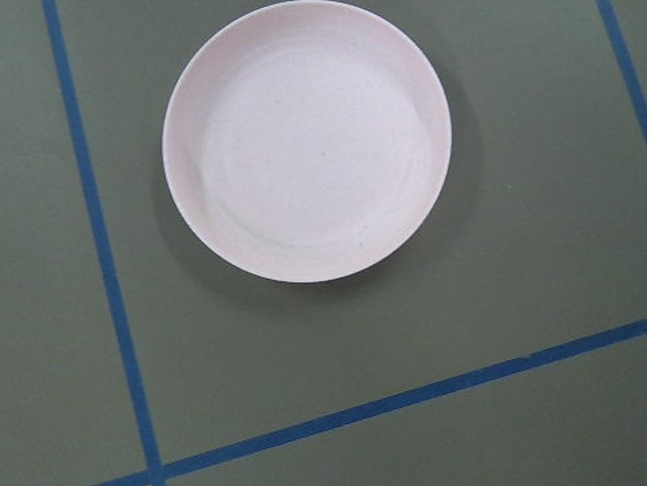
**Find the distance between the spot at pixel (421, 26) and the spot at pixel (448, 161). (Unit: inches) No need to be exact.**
~4 inches

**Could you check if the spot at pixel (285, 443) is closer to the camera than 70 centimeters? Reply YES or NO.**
YES

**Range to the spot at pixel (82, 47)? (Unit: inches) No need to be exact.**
About 19 inches from the camera.

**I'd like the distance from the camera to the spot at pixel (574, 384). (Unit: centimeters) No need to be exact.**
About 43 centimeters.

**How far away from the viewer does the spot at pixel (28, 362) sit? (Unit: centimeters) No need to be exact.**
It's roughly 46 centimeters from the lens.

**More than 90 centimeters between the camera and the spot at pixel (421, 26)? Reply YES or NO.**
NO

